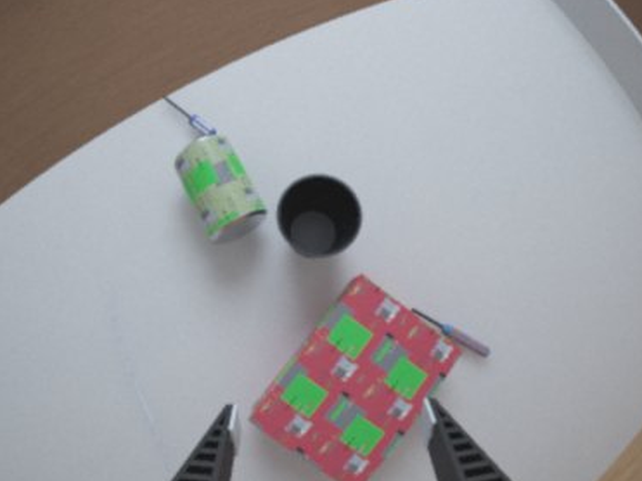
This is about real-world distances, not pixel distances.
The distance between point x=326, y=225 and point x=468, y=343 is 0.23 m.
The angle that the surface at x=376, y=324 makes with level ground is 0 degrees.
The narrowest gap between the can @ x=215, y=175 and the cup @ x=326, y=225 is 0.02 m.
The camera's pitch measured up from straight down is 13 degrees.
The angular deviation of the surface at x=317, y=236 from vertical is 90 degrees.
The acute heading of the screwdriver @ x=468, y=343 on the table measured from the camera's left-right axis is 30 degrees.
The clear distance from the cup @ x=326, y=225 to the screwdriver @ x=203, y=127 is 0.15 m.
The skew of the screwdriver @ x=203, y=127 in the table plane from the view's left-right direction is 39 degrees.
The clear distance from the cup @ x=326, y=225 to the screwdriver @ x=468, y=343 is 0.12 m.
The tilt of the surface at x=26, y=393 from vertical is 90 degrees.
